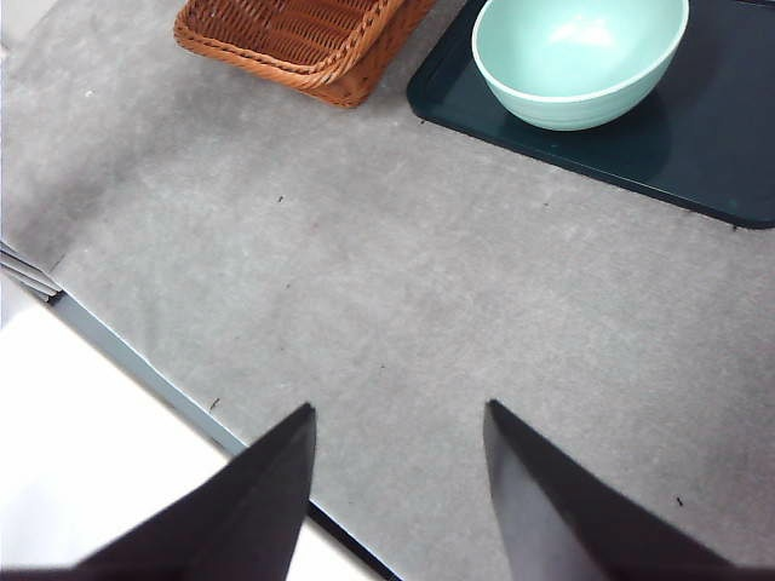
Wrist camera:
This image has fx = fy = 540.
the tray near column 693, row 148 relative to gripper = right 7 inches; up 1 inch; forward 9 inches
the pale green bowl near column 569, row 65 left/right from fingers = right 5 inches
forward TCP travel left to the pale green bowl near column 569, row 65 = 12 inches
the basket near column 343, row 53 camera range = 14 inches
the basket near column 343, row 53 L/R of the jaws = left
EE-frame vertical error the pale green bowl near column 569, row 65 = up 3 inches
